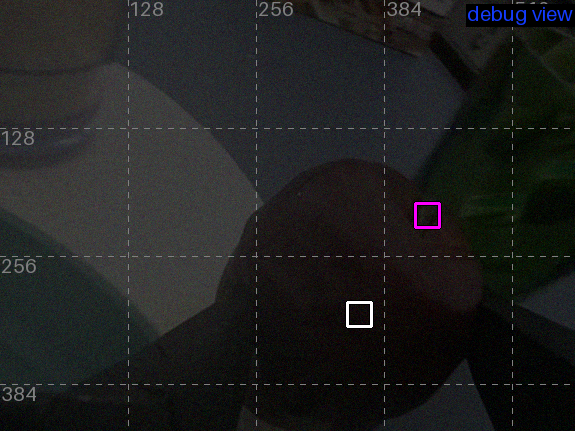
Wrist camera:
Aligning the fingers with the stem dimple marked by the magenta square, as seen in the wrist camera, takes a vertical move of 2.3 cm up.
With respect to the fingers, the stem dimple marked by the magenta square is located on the right.
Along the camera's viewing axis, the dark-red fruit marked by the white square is 9.2 cm out.
